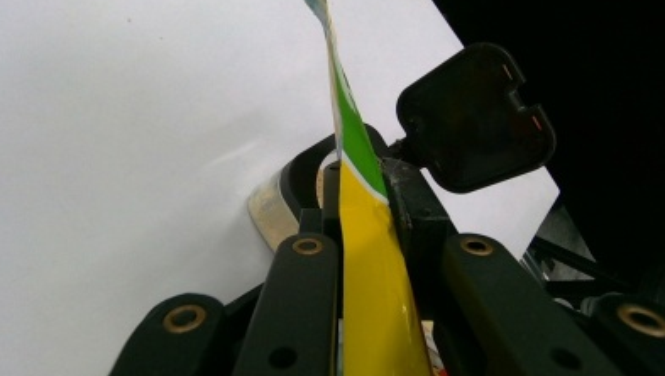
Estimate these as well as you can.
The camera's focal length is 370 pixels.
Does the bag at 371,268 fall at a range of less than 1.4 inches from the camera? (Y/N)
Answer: N
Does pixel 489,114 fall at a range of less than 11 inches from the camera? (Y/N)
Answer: Y
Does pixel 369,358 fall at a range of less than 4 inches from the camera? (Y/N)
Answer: Y
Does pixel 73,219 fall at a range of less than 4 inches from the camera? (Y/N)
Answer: N
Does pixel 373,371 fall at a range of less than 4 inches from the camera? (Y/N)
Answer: Y
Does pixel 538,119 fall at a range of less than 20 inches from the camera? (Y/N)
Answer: Y
